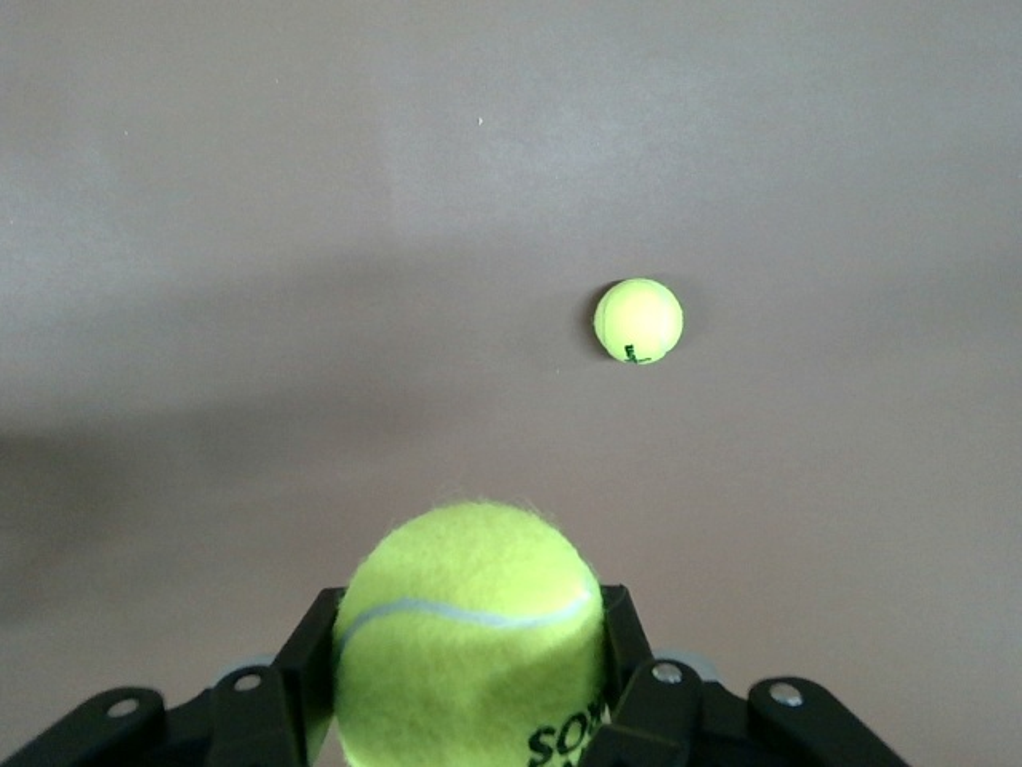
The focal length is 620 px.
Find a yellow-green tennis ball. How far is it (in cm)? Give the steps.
Pixel: (641, 318)
Edges: (608, 290), (668, 350)
Apparent span = √((668 - 608)² + (350 - 290)²) = 85 px
True span ≈ 6.5 cm
Distance = focal length · true span / apparent span = 620 · 6.5 / 85 = 47.4 cm
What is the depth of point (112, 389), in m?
0.500
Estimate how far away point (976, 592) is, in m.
0.629
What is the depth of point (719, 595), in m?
0.605
